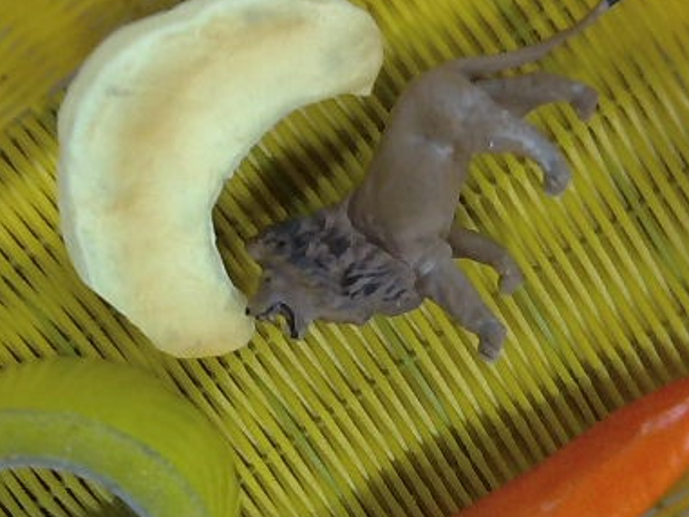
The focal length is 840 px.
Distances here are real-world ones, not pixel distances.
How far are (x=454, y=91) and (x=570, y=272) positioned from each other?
0.076m

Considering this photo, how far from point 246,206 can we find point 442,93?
0.074 meters

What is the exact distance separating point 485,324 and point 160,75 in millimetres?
112

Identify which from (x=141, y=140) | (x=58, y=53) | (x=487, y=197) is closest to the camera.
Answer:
(x=141, y=140)

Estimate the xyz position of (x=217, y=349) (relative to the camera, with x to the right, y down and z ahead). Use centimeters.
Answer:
(-3.9, 2.8, 25.9)

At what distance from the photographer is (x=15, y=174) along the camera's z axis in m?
0.263

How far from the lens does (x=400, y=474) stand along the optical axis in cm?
28.8

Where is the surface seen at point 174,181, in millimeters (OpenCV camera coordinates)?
(-47, -21, 230)

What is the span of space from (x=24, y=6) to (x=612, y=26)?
0.172 metres

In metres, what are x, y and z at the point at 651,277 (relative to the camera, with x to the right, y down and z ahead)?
(0.099, 0.006, 0.275)

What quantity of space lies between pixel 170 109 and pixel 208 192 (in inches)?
1.07

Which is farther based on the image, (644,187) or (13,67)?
(644,187)

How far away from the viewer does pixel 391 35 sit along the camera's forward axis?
258mm

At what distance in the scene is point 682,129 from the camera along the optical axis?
26.6 centimetres

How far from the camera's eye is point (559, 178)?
9.21 inches

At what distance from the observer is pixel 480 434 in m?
0.283

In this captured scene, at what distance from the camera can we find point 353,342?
27.8cm

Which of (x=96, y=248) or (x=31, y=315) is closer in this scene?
(x=96, y=248)

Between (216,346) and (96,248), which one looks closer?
(96,248)

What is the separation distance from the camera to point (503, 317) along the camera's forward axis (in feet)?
0.907

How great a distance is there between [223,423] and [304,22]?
0.135m

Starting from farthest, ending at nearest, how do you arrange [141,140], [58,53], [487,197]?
[487,197], [58,53], [141,140]

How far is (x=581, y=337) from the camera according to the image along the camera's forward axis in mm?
278
